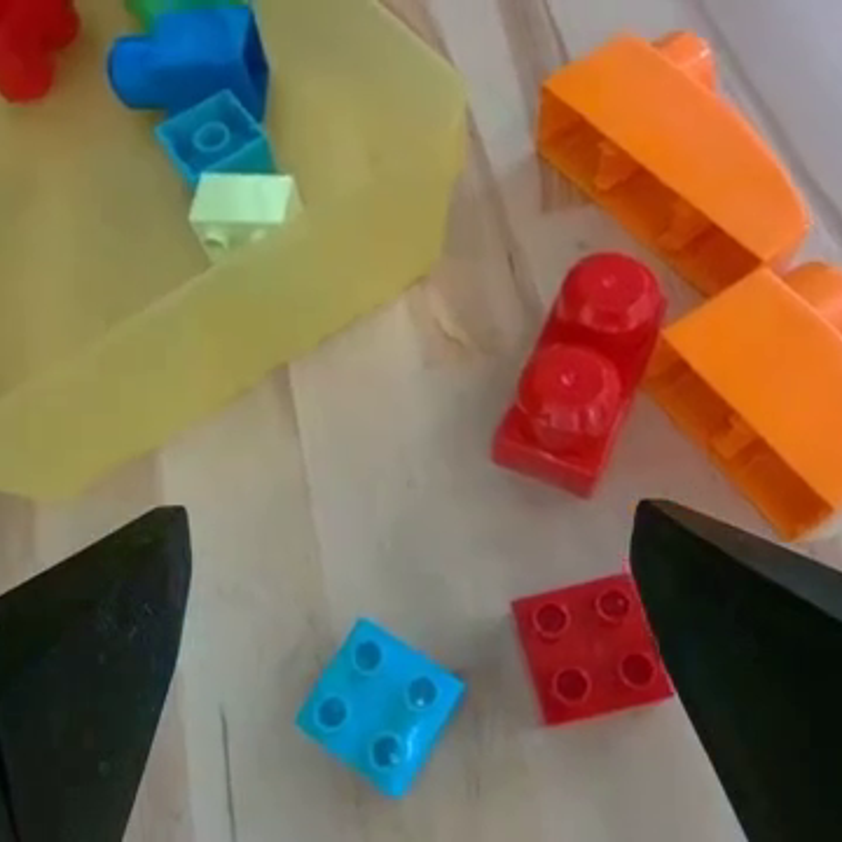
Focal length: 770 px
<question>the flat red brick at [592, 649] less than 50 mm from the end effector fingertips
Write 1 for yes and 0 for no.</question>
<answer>0</answer>
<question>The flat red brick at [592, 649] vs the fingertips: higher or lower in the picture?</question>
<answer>The flat red brick at [592, 649] is lower in the picture.</answer>
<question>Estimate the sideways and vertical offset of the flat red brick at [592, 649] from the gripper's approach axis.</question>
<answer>The sideways and vertical offset from the gripper's axis to the flat red brick at [592, 649] is 47 mm right and 63 mm down.</answer>
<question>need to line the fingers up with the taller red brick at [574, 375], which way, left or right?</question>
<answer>Relative to the gripper, the taller red brick at [574, 375] is on the right.</answer>
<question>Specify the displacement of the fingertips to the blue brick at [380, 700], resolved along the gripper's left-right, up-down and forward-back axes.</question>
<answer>My fingers reach the blue brick at [380, 700] once I move 5 mm left, 76 mm down and 55 mm forward.</answer>
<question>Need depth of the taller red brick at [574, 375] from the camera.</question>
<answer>Measured from the camera, the taller red brick at [574, 375] is 198 mm away.</answer>
